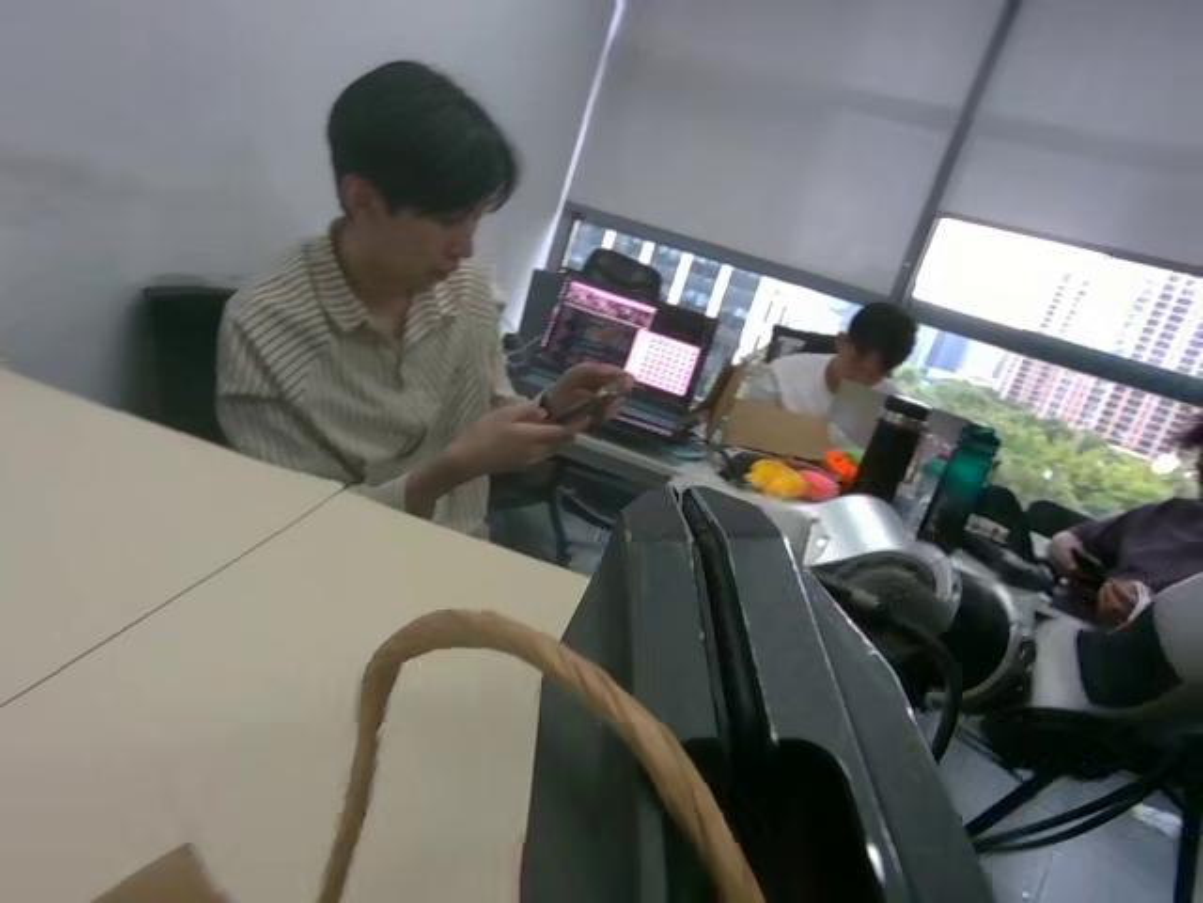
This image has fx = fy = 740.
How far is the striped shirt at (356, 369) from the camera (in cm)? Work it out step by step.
Actual span ≈ 39.6 cm
Edges: (221, 343), (505, 399)
Span in the image = √((505 − 221)² + (399 − 343)²) = 289 px
Depth = focal length × actual span ÷ span in the image = 740 × 39.6 ÷ 289 = 101.4 cm
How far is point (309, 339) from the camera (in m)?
0.906
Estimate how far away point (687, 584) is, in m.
0.072
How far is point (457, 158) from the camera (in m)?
0.820
